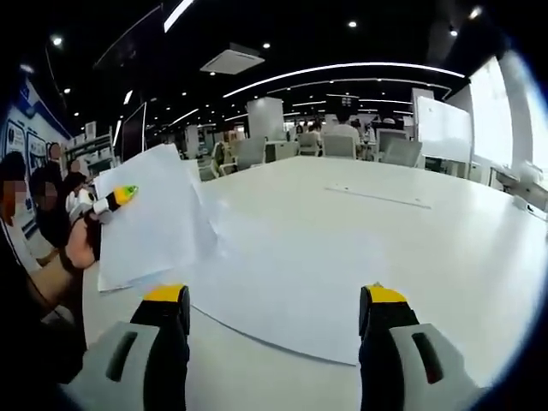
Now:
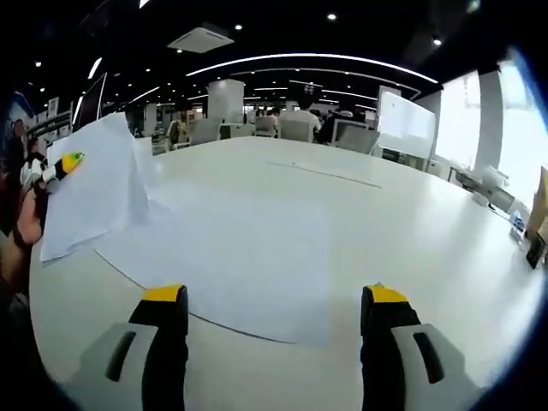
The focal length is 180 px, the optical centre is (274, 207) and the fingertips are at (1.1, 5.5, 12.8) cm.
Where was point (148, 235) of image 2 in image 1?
[219, 272]
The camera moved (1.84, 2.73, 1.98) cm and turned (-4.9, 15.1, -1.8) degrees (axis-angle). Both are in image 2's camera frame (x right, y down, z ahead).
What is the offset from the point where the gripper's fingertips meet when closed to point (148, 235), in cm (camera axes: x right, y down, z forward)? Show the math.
In image 1: (219, 272)
Lens distortion: noticeable, but triangulation still works here
Corrected for the turn = (219, 272) rotated by (4.9, -15.1, 1.8) degrees = (162, 259)
Disparity in y = 259 − 235 = 24 px
Pixels from centre = 259 − 207 = 52 px
Depth = (focal length × move down − pixels from centre × move ahead) ÷ disparity = (180 × 2.73 − 52 × 1.98) ÷ 24 = (491.4 − 102.96) ÷ 24 = 388.44 ÷ 24 = 16.2 cm
Right of the camera ≈ -13.9 cm
Down from the camera ≈ 3.0 cm
From the fingertips = (right, down, depth) − fingertips = (-13.9, 3.0, 16.2) − (1.1, 5.5, 12.8) = (-15.0, -2.5, 3.4) cm
Would the fingertips close on that exact spot? no
